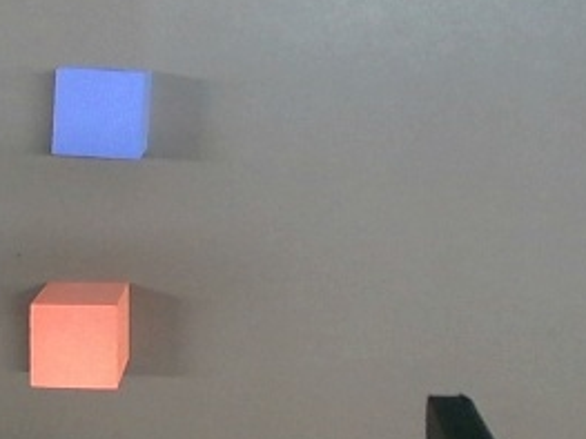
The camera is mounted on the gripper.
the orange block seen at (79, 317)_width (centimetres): 6.9
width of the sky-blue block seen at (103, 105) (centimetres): 6.4
